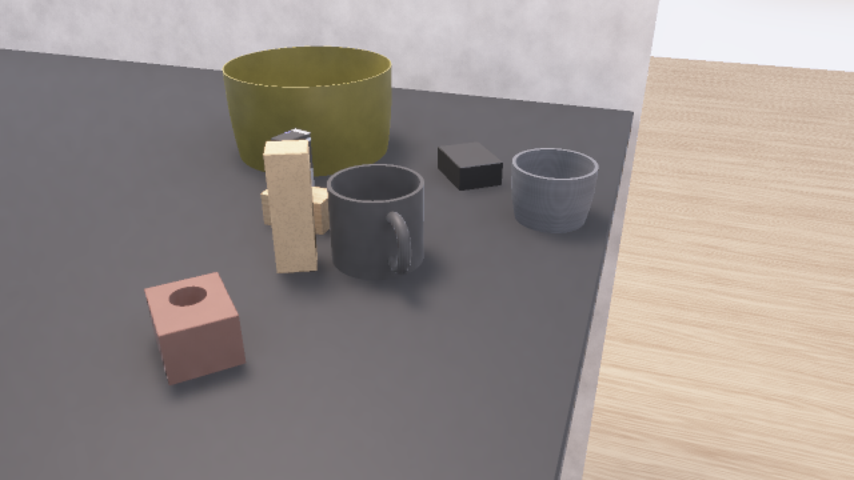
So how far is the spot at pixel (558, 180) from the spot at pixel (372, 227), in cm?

17.5 cm

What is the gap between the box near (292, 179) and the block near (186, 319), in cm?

6.7 cm

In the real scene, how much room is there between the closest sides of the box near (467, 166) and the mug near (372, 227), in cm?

11.7 cm

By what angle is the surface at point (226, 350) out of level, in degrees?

90°

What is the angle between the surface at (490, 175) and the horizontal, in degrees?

90°

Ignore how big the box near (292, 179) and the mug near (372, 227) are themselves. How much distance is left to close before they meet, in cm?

1.2 cm

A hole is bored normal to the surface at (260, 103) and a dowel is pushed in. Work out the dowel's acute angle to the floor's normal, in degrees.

89°

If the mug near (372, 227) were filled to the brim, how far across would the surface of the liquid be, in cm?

7.2 cm

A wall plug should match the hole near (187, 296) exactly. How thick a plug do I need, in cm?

2.5 cm

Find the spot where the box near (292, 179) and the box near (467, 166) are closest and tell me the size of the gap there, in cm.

18.6 cm

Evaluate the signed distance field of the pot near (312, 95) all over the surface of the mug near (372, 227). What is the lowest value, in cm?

14.3 cm

